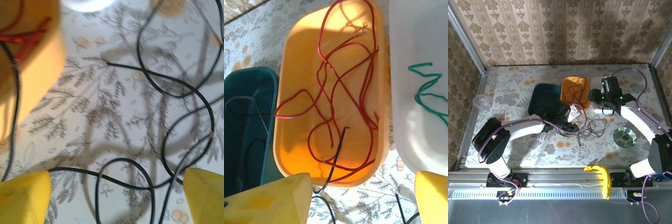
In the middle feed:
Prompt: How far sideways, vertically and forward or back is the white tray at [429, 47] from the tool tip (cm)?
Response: 9.5 cm right; 4.7 cm up; 19.3 cm forward

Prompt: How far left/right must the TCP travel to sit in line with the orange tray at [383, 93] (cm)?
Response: 2.4 cm right

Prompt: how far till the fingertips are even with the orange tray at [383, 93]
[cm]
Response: 11.8 cm

